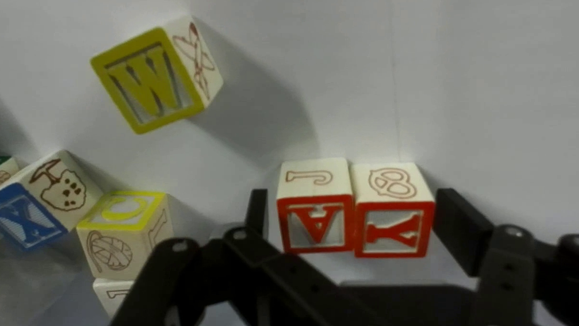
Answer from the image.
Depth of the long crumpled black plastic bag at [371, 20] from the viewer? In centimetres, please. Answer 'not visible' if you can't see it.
not visible
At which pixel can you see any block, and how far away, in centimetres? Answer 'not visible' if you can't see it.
[316, 224], 14.4 cm
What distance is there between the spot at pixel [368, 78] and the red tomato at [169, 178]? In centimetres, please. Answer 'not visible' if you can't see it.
not visible
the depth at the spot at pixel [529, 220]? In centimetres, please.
Roughly 17.2 cm
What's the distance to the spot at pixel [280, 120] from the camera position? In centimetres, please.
Roughly 15.4 cm
